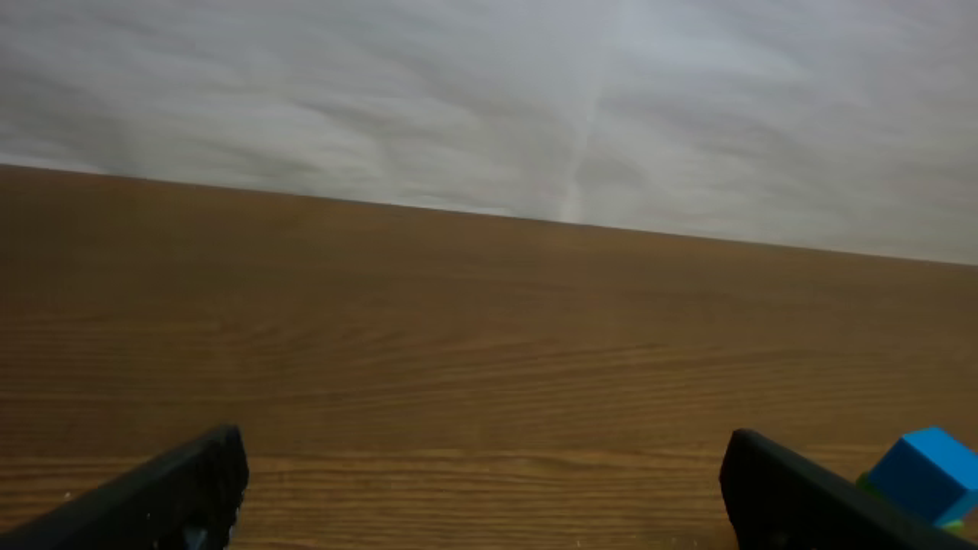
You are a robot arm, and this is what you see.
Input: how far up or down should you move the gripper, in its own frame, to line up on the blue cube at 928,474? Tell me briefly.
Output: Shift 3.7 inches down.
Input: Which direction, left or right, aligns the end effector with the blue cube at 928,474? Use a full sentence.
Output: Measured against the claw, the blue cube at 928,474 lies right.
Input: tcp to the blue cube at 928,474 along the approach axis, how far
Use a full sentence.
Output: Measured along the approach axis, the fingertips are short of the blue cube at 928,474 by 3.4 inches.
